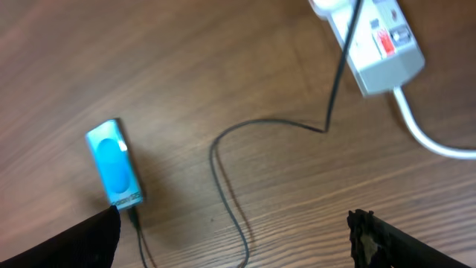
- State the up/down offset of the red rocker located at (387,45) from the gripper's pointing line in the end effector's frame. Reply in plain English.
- In the gripper's frame, the red rocker located at (387,45) sits relative to its pointing line, up or down, at 2.0 inches up.
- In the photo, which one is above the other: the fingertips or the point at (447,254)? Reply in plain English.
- In the photo, the fingertips are above the point at (447,254).
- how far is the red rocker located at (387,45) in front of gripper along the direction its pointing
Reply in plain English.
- The forward distance from the fingertips along the gripper's axis to the red rocker located at (387,45) is 8.1 inches.
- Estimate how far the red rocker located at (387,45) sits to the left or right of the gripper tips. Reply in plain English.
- The side offset from the fingertips to the red rocker located at (387,45) works out to 6.5 inches to the right.
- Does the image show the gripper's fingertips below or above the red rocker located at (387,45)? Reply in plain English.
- In the image, the gripper's fingertips are below the red rocker located at (387,45).
